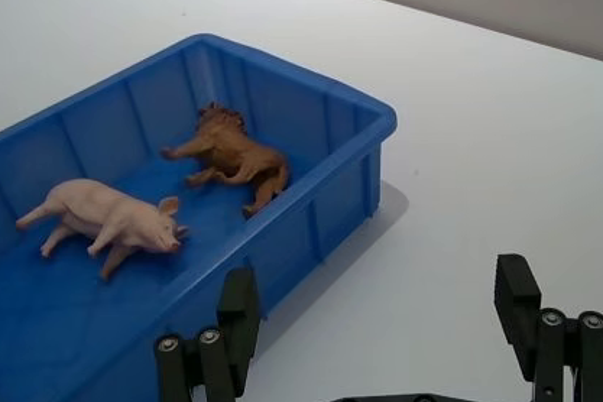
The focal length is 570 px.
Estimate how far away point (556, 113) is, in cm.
44.4
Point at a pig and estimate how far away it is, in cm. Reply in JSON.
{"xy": [94, 210], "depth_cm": 33.1}
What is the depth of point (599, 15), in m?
0.501
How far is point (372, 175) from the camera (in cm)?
33.8
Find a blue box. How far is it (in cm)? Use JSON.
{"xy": [26, 355], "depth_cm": 29.0}
